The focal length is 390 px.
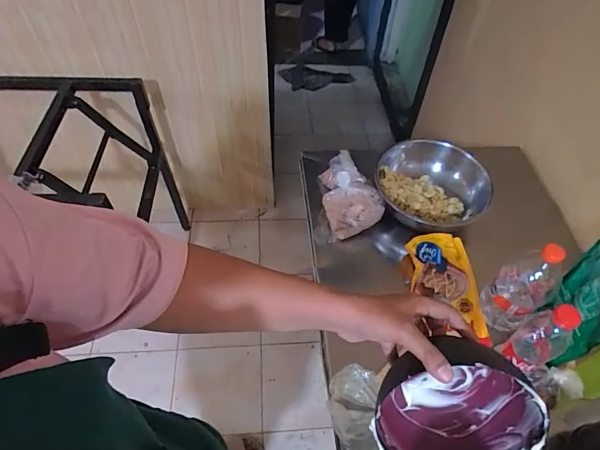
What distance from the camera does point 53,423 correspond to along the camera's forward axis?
8.59 inches

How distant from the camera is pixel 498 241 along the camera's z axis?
1.005 metres

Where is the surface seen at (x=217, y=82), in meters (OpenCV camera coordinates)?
(-0.283, -0.485, 1.401)

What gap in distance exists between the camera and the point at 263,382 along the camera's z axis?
1.332 meters

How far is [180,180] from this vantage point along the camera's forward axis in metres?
1.704

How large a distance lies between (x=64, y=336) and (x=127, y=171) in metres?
1.429

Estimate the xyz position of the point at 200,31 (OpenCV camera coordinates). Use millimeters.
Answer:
(-314, -613, 1313)

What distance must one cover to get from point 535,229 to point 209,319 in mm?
906

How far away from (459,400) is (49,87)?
4.638ft

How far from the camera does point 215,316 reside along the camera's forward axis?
377 millimetres

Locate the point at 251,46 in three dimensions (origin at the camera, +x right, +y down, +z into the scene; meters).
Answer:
(-0.159, -0.587, 1.359)

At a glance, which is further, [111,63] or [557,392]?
[111,63]

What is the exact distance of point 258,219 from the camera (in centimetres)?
189.1

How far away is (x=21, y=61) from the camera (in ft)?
4.132

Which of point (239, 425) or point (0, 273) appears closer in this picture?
point (0, 273)

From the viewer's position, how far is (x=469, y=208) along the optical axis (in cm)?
86.1

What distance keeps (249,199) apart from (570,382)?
146.4cm

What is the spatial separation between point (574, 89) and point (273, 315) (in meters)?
1.801

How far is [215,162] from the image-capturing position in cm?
168.0

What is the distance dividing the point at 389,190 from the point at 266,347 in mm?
803

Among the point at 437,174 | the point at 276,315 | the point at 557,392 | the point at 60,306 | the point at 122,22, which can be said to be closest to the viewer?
the point at 60,306

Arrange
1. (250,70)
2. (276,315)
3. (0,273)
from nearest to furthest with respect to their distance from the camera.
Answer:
(0,273), (276,315), (250,70)
